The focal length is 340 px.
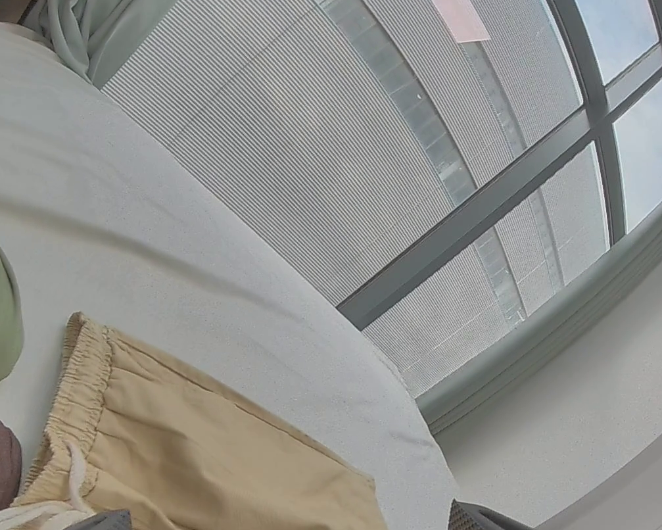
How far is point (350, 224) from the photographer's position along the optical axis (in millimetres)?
1412

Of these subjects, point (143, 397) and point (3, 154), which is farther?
point (3, 154)

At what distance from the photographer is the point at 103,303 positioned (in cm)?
28.2

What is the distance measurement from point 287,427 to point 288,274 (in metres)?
0.73

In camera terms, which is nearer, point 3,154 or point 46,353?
point 46,353

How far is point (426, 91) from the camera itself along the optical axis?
4.097 feet

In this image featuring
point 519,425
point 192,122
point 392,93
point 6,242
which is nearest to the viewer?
point 6,242

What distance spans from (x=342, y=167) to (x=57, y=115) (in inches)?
37.86

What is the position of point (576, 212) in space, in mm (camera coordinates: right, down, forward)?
(1284, -323, 1634)

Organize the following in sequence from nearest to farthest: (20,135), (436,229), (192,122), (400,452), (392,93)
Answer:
(20,135), (400,452), (192,122), (392,93), (436,229)

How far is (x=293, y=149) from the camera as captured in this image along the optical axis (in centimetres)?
120.5

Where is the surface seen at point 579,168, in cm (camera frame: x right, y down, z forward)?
(122.6, -52.5, 152.8)

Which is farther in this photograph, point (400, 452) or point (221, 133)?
point (221, 133)

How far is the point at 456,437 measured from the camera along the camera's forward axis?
6.141 feet

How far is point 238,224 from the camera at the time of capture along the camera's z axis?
102.6 cm

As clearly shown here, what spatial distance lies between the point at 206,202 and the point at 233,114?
394 mm

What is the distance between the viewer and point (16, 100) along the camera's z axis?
38.4 cm

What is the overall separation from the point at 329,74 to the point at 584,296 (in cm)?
170.6

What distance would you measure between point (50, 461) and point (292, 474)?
280mm

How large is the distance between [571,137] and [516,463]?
168.9 centimetres

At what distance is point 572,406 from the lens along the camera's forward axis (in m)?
1.64

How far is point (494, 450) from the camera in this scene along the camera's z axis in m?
1.72

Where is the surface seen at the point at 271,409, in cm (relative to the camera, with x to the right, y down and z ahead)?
(-7.3, 18.2, 40.1)
